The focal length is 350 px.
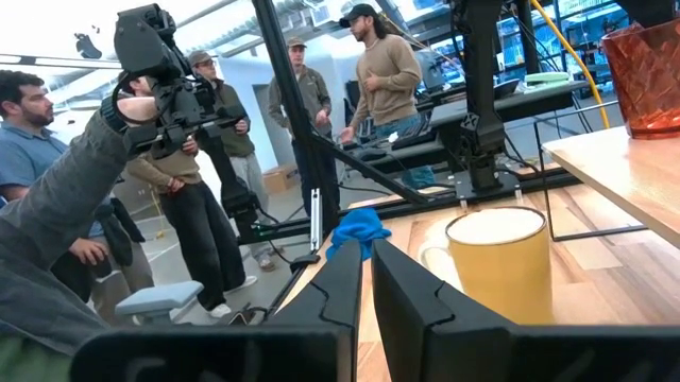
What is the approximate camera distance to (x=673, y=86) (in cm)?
34.0

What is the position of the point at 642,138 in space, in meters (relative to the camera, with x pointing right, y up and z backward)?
(0.325, 0.059, -0.363)

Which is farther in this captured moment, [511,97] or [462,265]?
[511,97]

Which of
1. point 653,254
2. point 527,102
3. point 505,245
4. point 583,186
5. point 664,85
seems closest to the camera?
point 505,245

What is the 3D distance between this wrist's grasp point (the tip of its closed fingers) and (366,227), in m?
0.552

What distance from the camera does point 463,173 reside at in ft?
2.717

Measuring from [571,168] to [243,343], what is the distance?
0.397 m

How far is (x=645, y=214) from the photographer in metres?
0.222

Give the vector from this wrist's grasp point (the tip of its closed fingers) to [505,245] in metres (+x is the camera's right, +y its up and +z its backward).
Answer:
(0.133, -0.026, -0.185)

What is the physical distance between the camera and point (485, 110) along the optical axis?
2.144 feet

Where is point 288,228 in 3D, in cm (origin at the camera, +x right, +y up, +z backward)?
(-12.7, -9.1, -89.2)

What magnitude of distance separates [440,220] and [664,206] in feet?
1.504

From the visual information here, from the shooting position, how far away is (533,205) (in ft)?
2.027

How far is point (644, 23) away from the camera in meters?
0.352

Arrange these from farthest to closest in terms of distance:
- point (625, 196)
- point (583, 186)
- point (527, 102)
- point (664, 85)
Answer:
point (527, 102), point (583, 186), point (664, 85), point (625, 196)

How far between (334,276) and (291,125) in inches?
28.89

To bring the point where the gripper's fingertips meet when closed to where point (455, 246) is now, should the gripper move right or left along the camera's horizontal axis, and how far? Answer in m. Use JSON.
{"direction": "right", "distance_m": 0.101}

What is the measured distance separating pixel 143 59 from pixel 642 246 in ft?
2.081

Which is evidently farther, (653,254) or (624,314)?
(653,254)

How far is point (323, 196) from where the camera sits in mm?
808

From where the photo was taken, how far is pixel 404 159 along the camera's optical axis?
1.149m

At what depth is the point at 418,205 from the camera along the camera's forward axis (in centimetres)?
76.4

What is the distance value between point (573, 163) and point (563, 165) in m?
0.022

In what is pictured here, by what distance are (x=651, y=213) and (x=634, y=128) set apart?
20.9cm

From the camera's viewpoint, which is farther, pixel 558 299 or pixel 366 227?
pixel 366 227

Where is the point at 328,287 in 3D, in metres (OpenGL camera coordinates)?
(-0.002, -0.020, -0.072)

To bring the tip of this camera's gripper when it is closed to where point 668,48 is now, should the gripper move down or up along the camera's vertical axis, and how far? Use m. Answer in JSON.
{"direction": "up", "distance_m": 0.159}
